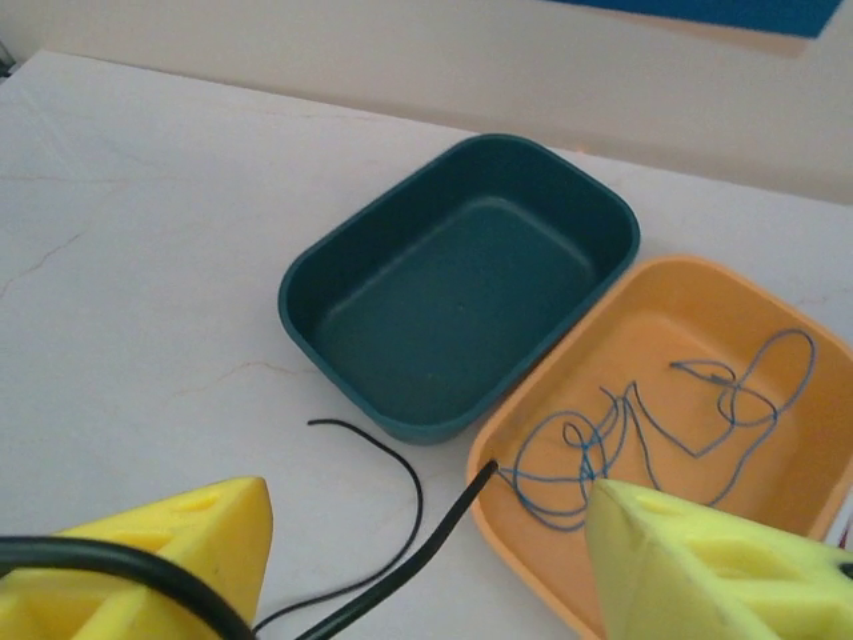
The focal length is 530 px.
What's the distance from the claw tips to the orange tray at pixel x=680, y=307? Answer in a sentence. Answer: Distance is 350 millimetres.
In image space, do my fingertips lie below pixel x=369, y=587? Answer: No.
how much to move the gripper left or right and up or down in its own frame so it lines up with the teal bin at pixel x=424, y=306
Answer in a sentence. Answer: Shift 4 millimetres left and 103 millimetres down.
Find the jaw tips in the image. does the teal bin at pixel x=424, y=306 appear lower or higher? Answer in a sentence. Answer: In the image, the teal bin at pixel x=424, y=306 appears higher than the jaw tips.
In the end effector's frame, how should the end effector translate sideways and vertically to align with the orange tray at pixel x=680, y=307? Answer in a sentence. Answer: Shift 185 millimetres right and 93 millimetres down.
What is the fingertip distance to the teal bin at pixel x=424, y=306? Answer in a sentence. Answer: I'd put it at 321 millimetres.
